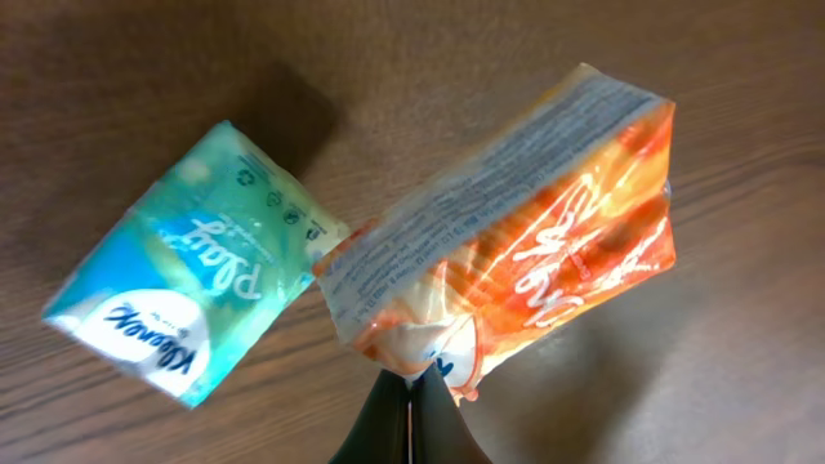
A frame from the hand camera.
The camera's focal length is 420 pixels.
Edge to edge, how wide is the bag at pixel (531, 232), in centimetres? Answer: about 4.0 centimetres
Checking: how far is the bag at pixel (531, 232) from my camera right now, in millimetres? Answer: about 74 millimetres
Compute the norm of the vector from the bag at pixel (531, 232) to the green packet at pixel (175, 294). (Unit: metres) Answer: about 0.106 metres
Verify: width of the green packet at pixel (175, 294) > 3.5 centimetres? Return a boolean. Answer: true
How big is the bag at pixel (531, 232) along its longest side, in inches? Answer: about 2.7 inches
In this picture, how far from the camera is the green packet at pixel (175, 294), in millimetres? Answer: about 124 millimetres
